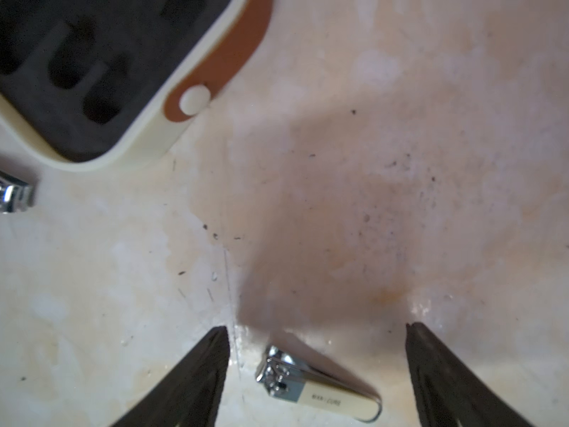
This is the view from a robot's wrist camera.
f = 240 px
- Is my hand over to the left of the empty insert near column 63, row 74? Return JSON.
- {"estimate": false}
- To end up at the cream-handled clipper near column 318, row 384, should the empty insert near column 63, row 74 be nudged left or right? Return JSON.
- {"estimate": "right"}
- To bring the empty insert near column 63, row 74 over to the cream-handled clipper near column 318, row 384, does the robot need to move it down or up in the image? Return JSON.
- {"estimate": "down"}
